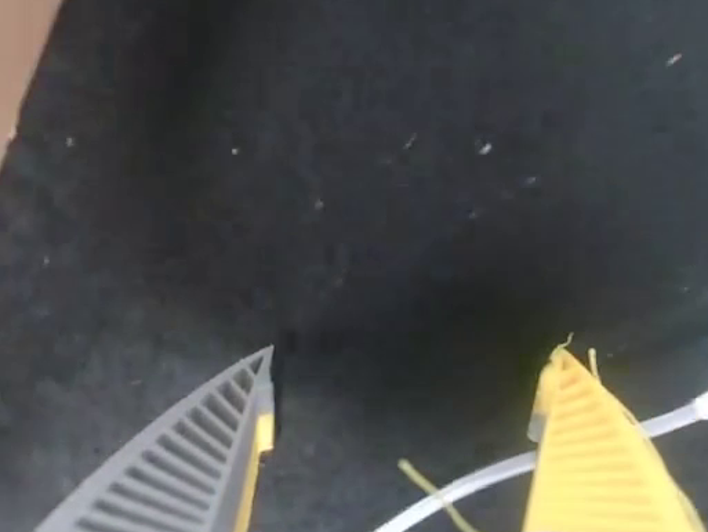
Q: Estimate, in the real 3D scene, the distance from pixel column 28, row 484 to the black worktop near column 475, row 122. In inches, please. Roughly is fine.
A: Estimated: 5 inches.
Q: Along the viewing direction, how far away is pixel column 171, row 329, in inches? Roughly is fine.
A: Depth: 5 inches.
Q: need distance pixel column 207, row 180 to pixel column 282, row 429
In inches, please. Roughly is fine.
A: Roughly 2 inches.
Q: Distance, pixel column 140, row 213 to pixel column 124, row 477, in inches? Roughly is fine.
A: roughly 2 inches
